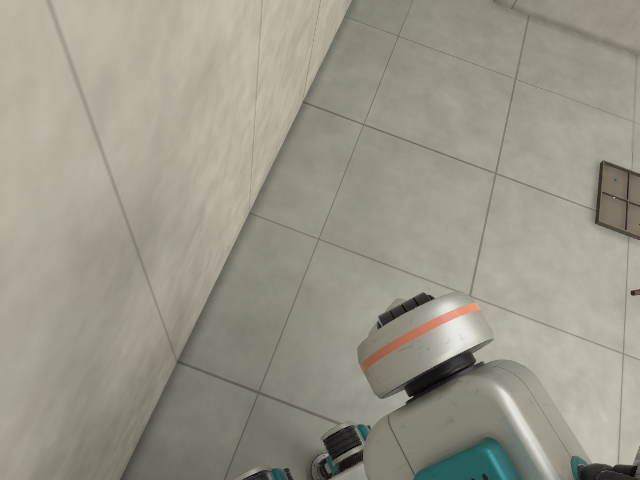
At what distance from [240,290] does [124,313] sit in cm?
80.7

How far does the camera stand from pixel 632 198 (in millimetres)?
2276

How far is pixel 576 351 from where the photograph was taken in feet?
6.265

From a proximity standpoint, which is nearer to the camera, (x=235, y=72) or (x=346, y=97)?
(x=235, y=72)

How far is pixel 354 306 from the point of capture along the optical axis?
1859mm

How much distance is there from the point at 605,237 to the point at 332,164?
116.8 cm

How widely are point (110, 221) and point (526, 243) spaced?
1725mm

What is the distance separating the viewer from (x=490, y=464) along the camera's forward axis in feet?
2.015

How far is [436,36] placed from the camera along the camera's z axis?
2575 mm

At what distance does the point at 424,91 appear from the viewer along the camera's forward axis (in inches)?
94.18

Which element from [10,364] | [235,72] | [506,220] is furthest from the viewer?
[506,220]

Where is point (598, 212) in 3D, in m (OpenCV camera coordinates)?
(1.166, -0.115, 2.196)

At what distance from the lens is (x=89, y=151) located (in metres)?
0.667

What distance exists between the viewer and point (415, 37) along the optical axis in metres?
2.549

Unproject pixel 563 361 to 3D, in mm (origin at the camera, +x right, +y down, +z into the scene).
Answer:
(874, 436, 1884)

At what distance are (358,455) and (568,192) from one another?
1612mm

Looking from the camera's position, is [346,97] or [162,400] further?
[346,97]

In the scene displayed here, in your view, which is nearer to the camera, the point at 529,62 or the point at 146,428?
the point at 146,428

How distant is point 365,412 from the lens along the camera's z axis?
5.565ft

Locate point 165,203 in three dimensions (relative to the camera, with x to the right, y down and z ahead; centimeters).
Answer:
(-30.0, -7.1, 102.0)

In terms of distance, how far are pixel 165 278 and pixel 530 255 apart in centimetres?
146.7

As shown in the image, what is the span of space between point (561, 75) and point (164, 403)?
2333 millimetres

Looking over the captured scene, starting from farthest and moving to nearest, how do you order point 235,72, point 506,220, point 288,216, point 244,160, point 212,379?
point 506,220 > point 288,216 > point 212,379 > point 244,160 > point 235,72
